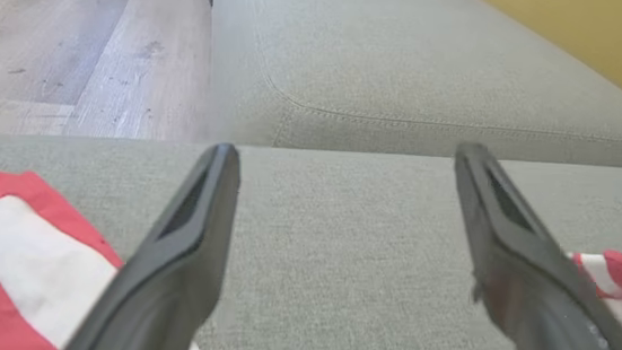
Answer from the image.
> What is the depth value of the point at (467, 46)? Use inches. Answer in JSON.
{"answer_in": 28.1}
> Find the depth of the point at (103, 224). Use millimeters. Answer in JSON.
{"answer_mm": 270}
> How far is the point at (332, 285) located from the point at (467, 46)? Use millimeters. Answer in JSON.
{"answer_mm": 547}
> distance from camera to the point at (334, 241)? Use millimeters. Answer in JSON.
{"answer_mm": 284}
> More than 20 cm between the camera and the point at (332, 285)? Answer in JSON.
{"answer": true}
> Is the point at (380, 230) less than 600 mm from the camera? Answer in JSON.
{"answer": true}
